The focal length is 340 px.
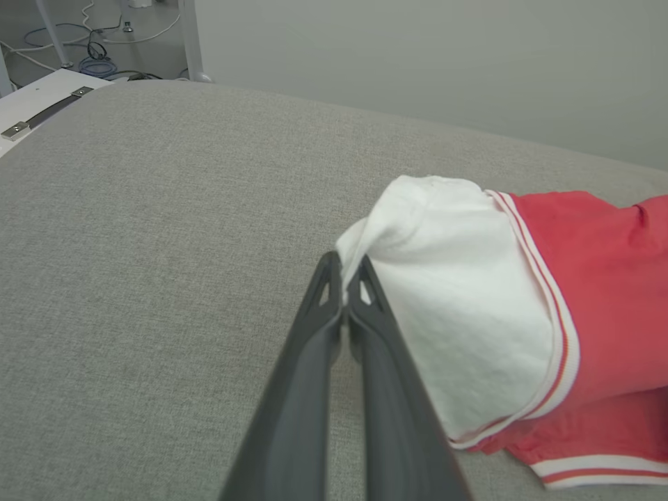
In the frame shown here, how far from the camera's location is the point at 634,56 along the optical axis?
517mm

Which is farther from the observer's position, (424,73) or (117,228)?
(424,73)

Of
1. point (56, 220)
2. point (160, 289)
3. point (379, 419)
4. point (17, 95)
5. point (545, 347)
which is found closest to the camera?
point (379, 419)

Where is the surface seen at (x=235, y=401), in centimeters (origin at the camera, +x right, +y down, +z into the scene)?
(-5.3, 8.1, 18.4)

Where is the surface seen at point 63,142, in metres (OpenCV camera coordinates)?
(-0.252, -0.101, 0.304)

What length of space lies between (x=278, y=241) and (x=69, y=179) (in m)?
0.184

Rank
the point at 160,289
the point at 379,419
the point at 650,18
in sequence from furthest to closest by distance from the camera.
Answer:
the point at 650,18
the point at 160,289
the point at 379,419

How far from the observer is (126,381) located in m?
0.182

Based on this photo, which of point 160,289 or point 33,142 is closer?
point 160,289

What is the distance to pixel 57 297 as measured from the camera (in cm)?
20.4

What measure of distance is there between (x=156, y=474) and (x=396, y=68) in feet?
2.072

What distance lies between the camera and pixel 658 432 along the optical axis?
7.82 inches

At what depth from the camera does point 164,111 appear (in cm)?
34.5

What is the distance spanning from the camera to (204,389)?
0.608 feet

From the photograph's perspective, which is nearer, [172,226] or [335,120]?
[172,226]

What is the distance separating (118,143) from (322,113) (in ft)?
0.686

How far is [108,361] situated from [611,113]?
804mm

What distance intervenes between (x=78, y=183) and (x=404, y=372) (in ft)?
1.009

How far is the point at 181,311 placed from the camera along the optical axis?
0.208 meters

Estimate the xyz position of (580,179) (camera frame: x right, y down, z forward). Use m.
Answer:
(0.271, -0.079, 0.368)

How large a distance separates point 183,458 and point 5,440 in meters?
0.089

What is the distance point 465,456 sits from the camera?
0.185m

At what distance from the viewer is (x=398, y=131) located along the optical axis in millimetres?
375
